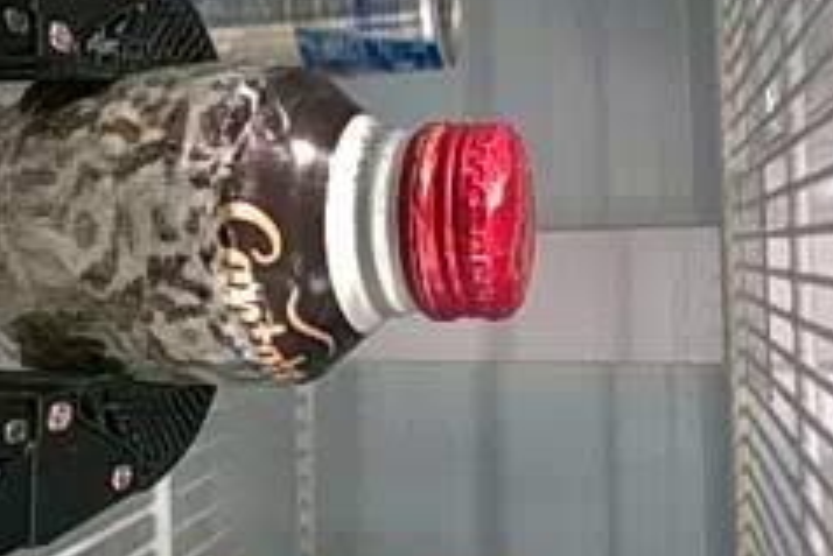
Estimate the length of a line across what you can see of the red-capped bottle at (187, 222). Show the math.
Actual span ≈ 5.8 cm
Opposite edges: (187, 68), (187, 382)
Span in the image = 382 − 68 = 314 px
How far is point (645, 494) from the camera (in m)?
0.485
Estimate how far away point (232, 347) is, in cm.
12.9
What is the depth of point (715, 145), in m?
0.478
